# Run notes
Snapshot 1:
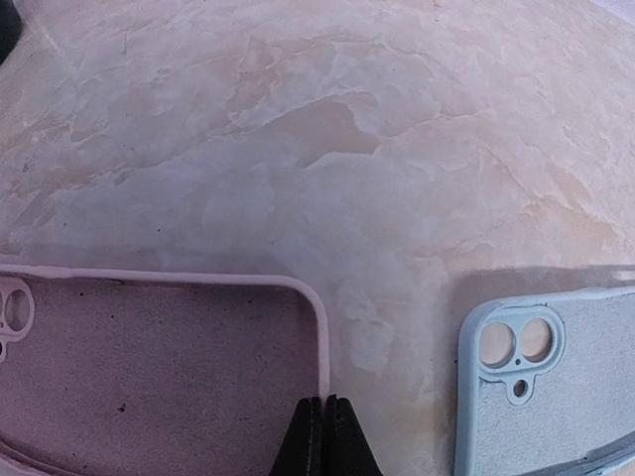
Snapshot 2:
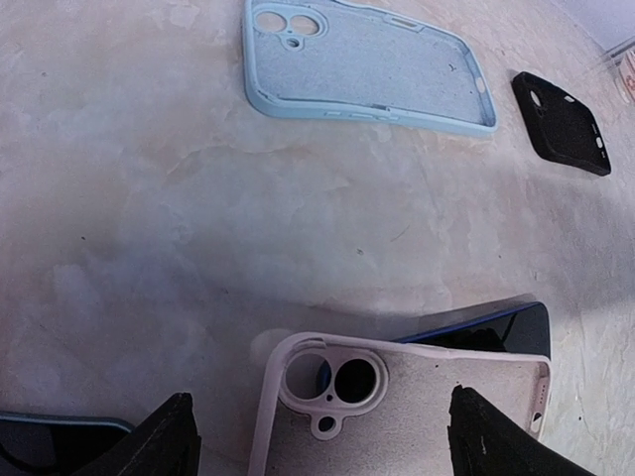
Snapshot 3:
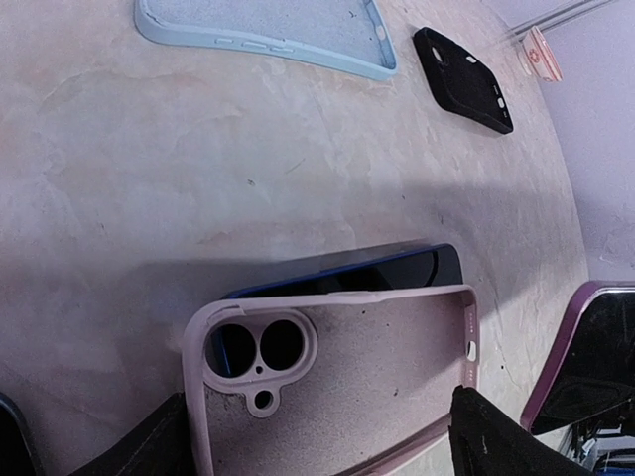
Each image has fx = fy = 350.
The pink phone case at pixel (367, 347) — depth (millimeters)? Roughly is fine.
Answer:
128 millimeters
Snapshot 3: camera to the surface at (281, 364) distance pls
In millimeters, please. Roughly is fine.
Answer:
106 millimeters
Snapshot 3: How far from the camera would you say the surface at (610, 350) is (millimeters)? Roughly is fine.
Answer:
107 millimeters
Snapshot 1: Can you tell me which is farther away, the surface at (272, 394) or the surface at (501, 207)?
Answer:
the surface at (501, 207)
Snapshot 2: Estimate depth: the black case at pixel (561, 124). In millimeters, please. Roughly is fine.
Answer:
238 millimeters
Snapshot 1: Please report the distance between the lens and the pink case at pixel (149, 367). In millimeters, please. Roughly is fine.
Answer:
97 millimeters
